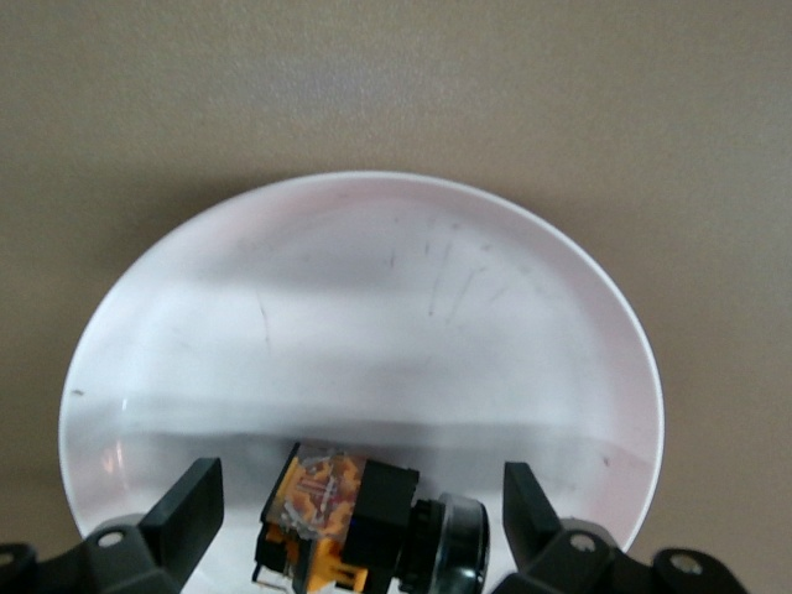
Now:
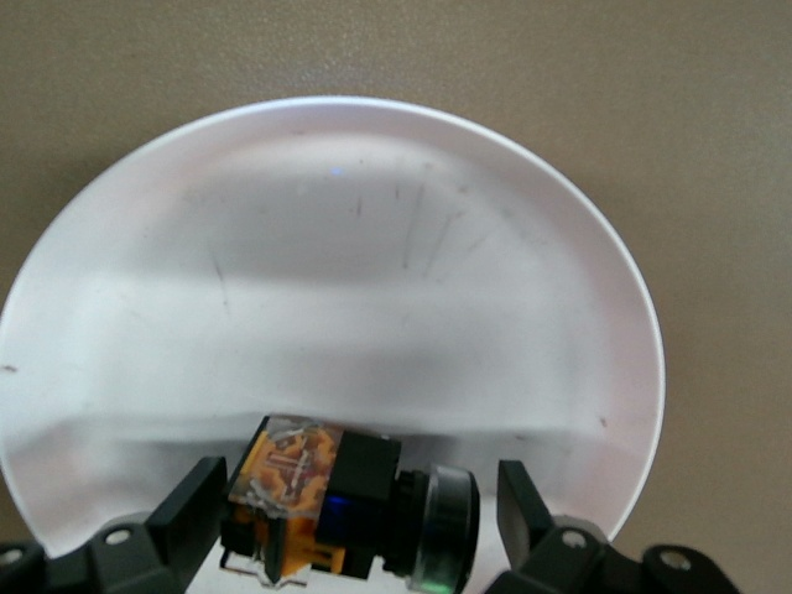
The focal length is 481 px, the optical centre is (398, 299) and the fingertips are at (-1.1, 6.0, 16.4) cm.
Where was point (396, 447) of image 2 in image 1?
[414, 476]
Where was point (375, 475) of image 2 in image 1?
[395, 503]
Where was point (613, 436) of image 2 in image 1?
[619, 442]
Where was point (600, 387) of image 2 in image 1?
[604, 403]
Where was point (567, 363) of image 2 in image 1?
[573, 384]
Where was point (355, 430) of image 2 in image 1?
[377, 456]
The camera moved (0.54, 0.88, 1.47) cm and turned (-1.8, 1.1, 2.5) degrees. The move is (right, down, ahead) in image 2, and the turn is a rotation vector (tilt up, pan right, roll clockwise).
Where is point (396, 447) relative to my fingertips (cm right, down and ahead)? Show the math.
Same point in image 1: (414, 476)
Lens distortion: small
With the camera's turn undone = (414, 476) rotated by (1.8, -1.1, -2.5) degrees = (412, 458)
Disparity in x = 412 - 396 = 16 px
Pixels from centre = 412 - 398 = 14 px
Depth = (focal length * move right - pixels from centre * move ahead) / disparity = (481 * 0.54 - 14 * 1.47) / 16 = (259.74 - 20.58) / 16 = 239.16 / 16 = 14.9 cm
Right of the camera = (x - centre x) * depth / focal length = (396 - 398) * 14.9 / 481 = -0.1 cm
Down from the camera = (y - centre y) * depth / focal length = (447 - 299) * 14.9 / 481 = 4.6 cm
From the fingertips = (right, down, depth) - fingertips = (-0.1, 4.6, 14.9) - (-1.1, 6.0, 16.4) = (1.0, -1.4, -1.5) cm
Would the fingertips close on that exact spot? maybe
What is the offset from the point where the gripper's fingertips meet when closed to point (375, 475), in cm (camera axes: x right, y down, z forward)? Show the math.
Same point in image 1: (395, 503)
Lens distortion: small
With the camera's turn undone = (395, 503) rotated by (1.8, -1.1, -2.5) degrees = (394, 486)
Disparity in x = 394 - 375 = 19 px
Pixels from centre = 394 - 398 = -4 px
Depth = (focal length * move right - pixels from centre * move ahead) / disparity = (481 * 0.54 - (-4) * 1.47) / 19 = (259.74 - (-5.88)) / 19 = 265.62 / 19 = 14.0 cm
Right of the camera = (x - centre x) * depth / focal length = (375 - 398) * 14.0 / 481 = -0.7 cm
Down from the camera = (y - centre y) * depth / focal length = (475 - 299) * 14.0 / 481 = 5.1 cm
From the fingertips = (right, down, depth) - fingertips = (-0.7, 5.1, 14.0) - (-1.1, 6.0, 16.4) = (0.4, -0.9, -2.4) cm
Would the fingertips close on that exact spot? maybe
